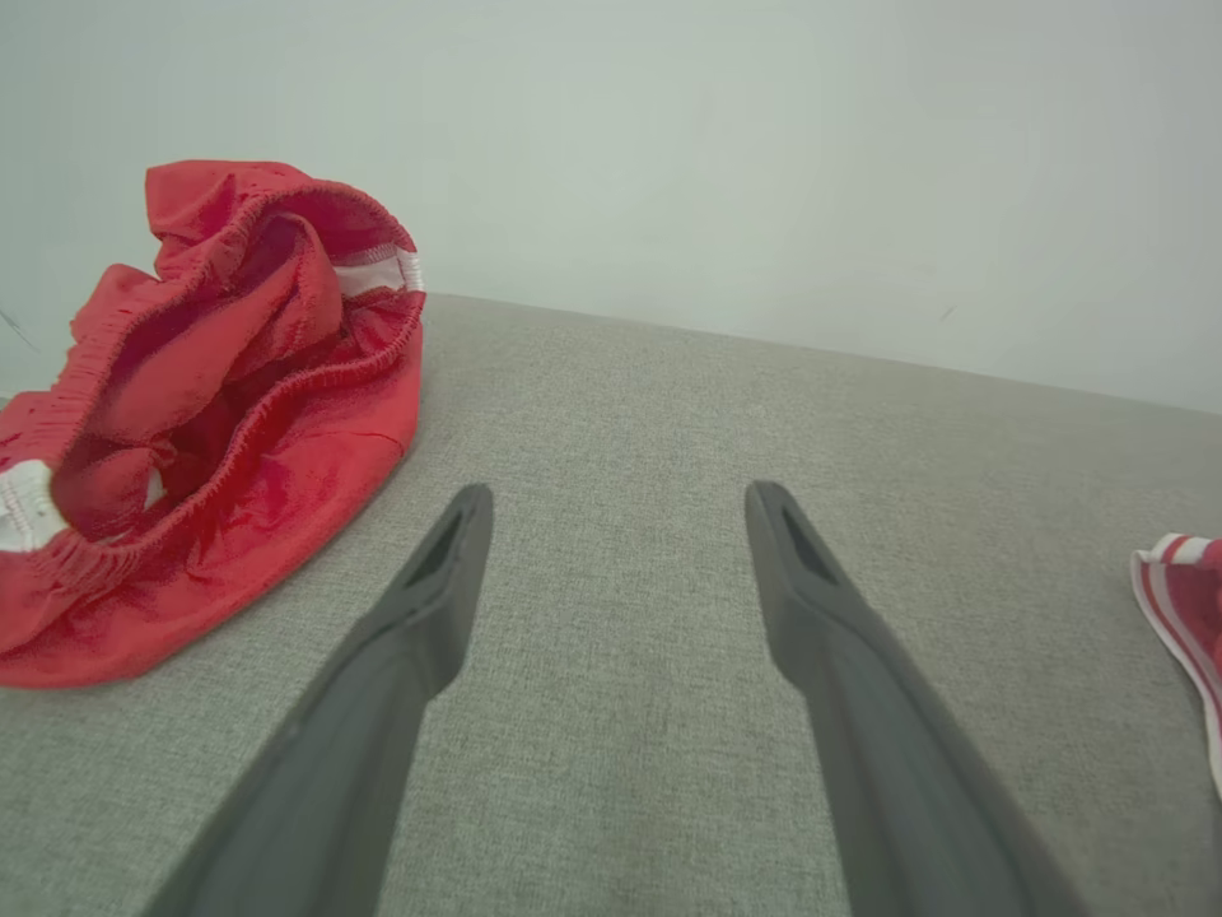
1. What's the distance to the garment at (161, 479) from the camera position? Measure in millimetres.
I'd say 209 millimetres.
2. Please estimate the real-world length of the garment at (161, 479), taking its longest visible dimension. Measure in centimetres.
Estimated 20 centimetres.
